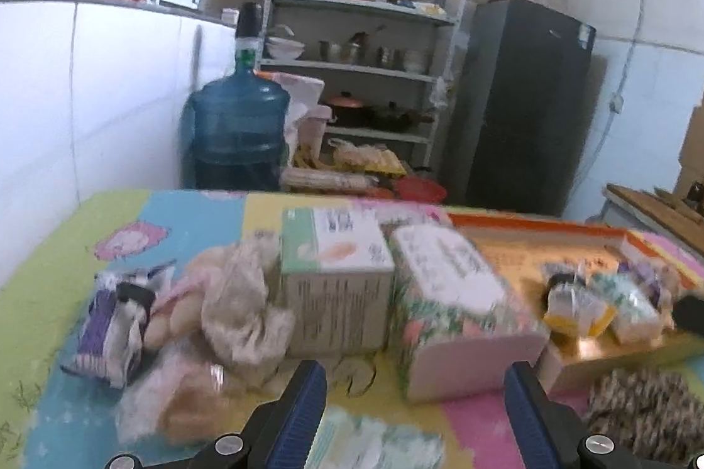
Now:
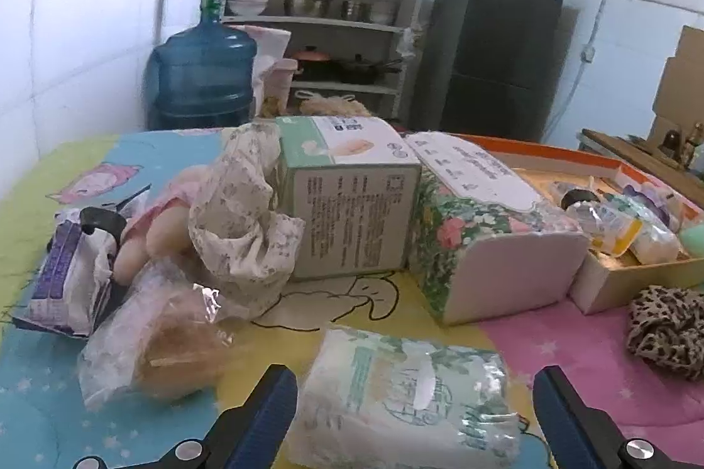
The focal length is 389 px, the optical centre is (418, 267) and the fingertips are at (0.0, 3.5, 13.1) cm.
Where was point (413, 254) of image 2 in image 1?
[391, 340]
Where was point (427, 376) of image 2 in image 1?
[374, 450]
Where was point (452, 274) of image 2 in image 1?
[411, 367]
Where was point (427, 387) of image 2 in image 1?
[373, 459]
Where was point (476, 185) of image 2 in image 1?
[444, 286]
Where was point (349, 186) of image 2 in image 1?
[333, 287]
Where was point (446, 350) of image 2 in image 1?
[394, 431]
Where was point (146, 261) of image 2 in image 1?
[169, 338]
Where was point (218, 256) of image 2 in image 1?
[223, 344]
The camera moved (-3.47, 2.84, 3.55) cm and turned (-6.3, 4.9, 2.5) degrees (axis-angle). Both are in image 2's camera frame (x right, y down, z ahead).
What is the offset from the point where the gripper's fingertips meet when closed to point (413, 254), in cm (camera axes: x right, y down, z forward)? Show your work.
In image 1: (391, 340)
Lens distortion: small
With the camera's turn undone = (391, 340) rotated by (6.3, -4.9, -2.5) degrees = (360, 299)
Shift in x = 360 - 413 = -53 px
Pixels from centre = 360 - 418 = -58 px
Depth = (focal length * move right - pixels from centre * move ahead) / shift = (389 * (-3.47) - (-58) * 3.55) / (-53) = (-1349.83 - (-205.9)) / (-53) = -1143.93 / (-53) = 21.6 cm
Right of the camera = (x - centre x) * depth / focal length = (413 - 418) * 21.6 / 389 = -0.3 cm
Down from the camera = (y - centre y) * depth / focal length = (254 - 267) * 21.6 / 389 = -0.7 cm
Offset = (right, down, depth) - fingertips = (-0.3, -0.7, 21.6) - (0.0, 3.5, 13.1) = (-0.3, -4.2, 8.5) cm
Between the fingers? no
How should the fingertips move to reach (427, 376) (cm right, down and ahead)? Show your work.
In image 1: (374, 450)
Lens distortion: large, but it has little effect on this depth
With the camera's turn undone = (374, 450) rotated by (6.3, -4.9, -2.5) degrees = (350, 404)
Shift in x = 350 - 427 = -77 px
Pixels from centre = 350 - 418 = -68 px
Depth = (focal length * move right - pixels from centre * move ahead) / shift = (389 * (-3.47) - (-68) * 3.55) / (-77) = (-1349.83 - (-241.4)) / (-77) = -1108.43 / (-77) = 14.4 cm
Right of the camera: about 0.3 cm
Down from the camera: about 4.2 cm
Offset = (right, down, depth) - fingertips = (0.3, 4.2, 14.4) - (0.0, 3.5, 13.1) = (0.3, 0.7, 1.3) cm
Between the fingers? maybe
